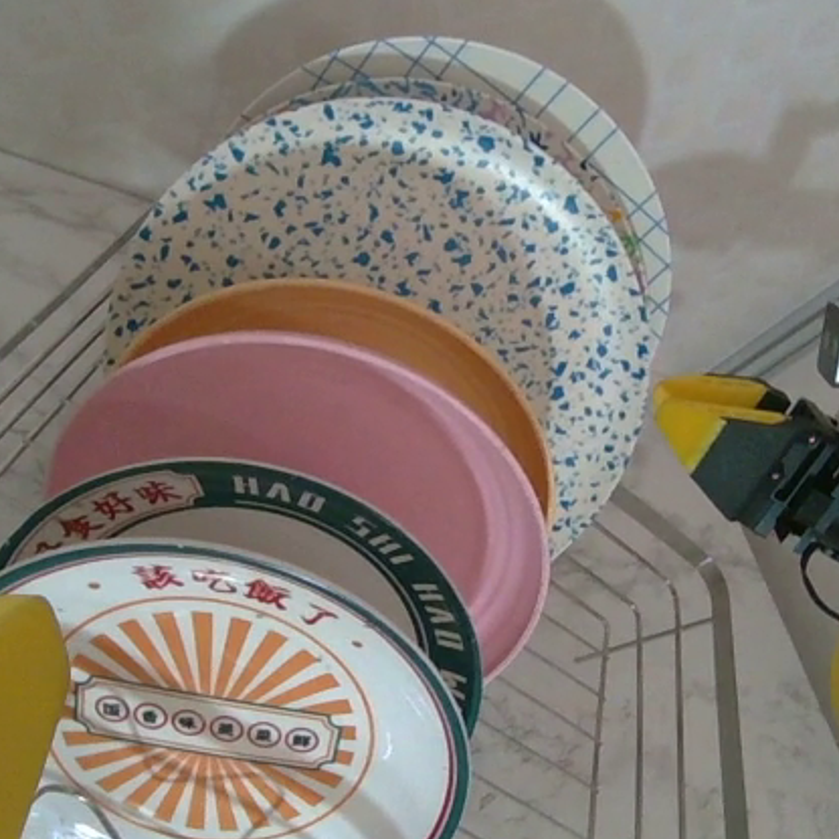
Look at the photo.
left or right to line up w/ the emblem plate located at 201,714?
For the emblem plate located at 201,714, it's left.
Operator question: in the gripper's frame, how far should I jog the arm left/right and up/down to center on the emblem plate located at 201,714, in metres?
It's 0.083 m left and 0.150 m down in the gripper's frame.
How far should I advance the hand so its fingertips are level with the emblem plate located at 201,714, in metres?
Around 0.107 m forward.
